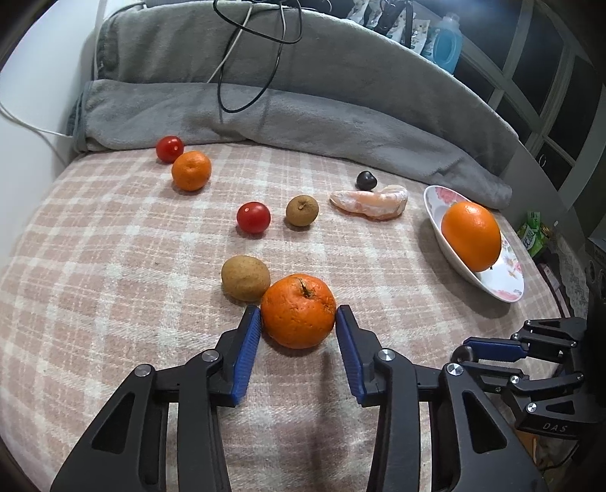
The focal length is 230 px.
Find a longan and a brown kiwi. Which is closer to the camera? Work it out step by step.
Longan: at (302, 210), depth ≈ 17.8 cm
Brown kiwi: at (245, 278), depth ≈ 12.5 cm
Compare the depths: 12.5 < 17.8
Closer to the camera: brown kiwi
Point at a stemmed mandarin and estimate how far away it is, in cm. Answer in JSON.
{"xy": [299, 310], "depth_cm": 10.6}
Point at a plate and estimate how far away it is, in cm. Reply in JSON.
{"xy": [492, 280], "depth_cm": 20.5}
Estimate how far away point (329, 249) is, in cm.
18.5
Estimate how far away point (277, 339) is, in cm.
11.4
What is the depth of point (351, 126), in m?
0.268
